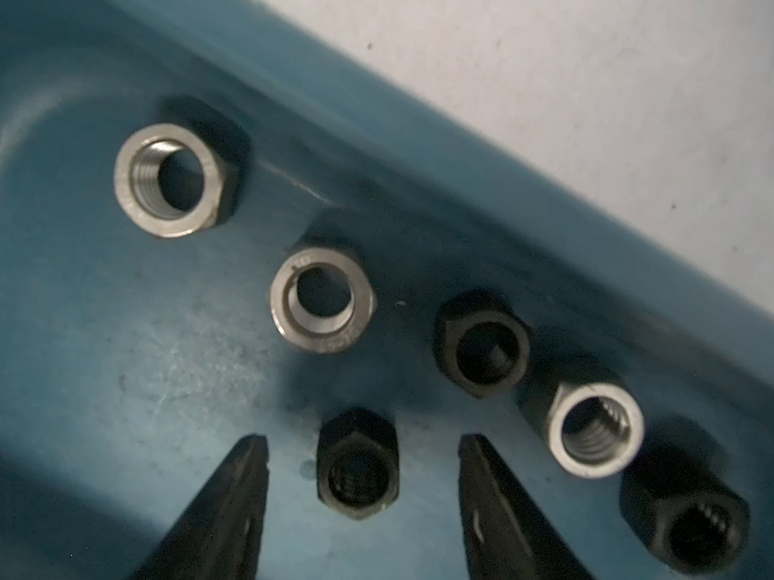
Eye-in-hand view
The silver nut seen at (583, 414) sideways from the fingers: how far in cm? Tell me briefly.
It comes to 5.6 cm to the right.
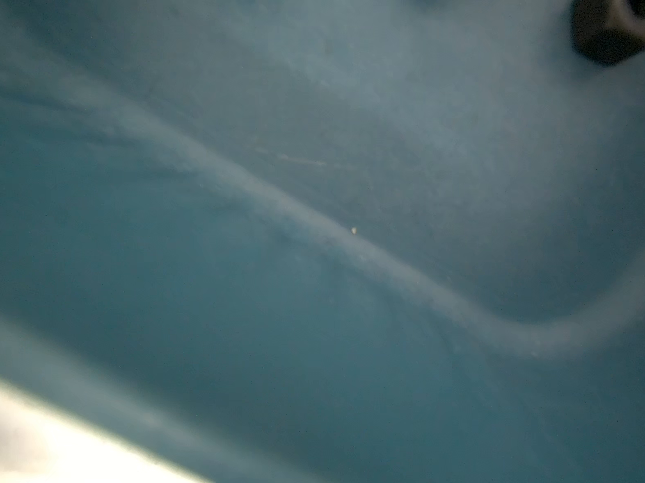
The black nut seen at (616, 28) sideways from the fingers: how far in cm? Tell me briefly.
It comes to 6.4 cm to the right.
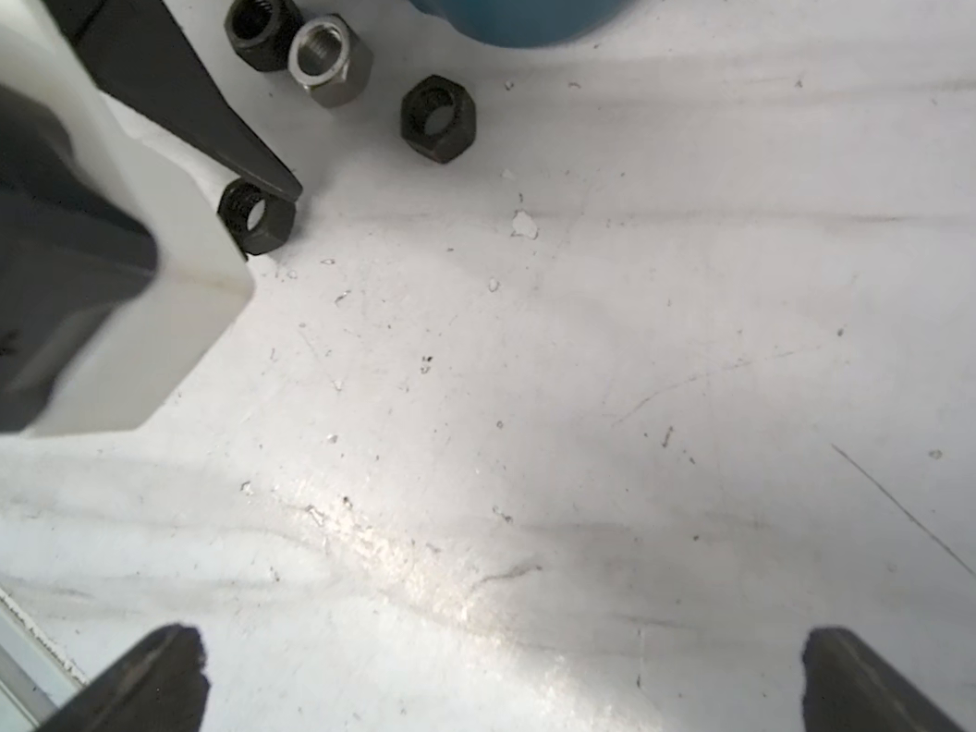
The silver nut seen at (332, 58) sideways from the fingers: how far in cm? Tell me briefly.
It comes to 6.0 cm to the left.
